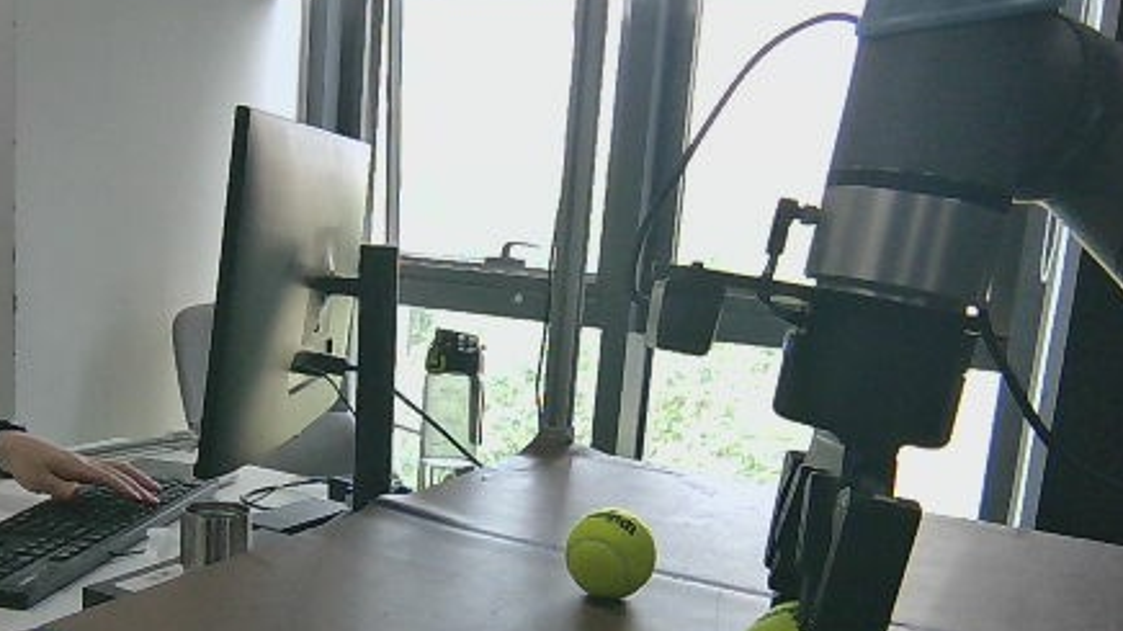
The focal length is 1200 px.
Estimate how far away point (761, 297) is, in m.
0.462
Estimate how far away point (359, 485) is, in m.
1.259
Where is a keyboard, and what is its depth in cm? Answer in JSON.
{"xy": [52, 542], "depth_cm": 120.6}
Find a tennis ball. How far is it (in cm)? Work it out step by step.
Position in the image: (609, 547)
Edge pixels: (578, 520), (642, 584)
Size in the image = √((642 - 578)² + (584 - 520)²) = 91 px
True size ≈ 6.5 cm
Distance from the camera = focal length · true size / size in the image = 1200 · 6.5 / 91 = 85.7 cm
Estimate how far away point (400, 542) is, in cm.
100.5
